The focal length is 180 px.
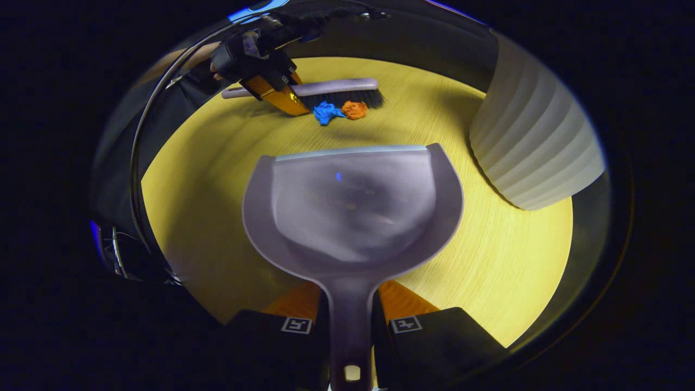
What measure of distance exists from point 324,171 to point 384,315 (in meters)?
0.150

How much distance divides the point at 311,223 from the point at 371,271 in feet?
0.243

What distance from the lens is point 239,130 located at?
0.245 m

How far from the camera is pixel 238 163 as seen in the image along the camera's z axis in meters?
0.214

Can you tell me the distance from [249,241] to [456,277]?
22.8cm

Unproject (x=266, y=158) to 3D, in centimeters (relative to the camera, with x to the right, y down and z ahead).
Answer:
(-9.0, -5.2, 17.0)

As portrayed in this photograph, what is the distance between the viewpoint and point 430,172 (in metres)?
0.161

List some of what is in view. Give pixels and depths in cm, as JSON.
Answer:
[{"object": "pale lilac plastic dustpan", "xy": [353, 212], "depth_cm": 16.2}]

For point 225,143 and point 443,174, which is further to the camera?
point 225,143

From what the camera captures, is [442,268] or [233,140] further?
[233,140]

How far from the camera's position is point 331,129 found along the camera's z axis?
217 mm

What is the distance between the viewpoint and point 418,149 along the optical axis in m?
0.164

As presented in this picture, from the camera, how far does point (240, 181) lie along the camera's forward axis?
20.1 cm

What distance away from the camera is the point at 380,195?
163 mm

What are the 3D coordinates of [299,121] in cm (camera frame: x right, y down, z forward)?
(-7.4, -13.4, 23.1)

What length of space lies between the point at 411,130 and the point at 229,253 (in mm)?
296

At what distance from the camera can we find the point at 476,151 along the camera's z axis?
0.559 ft
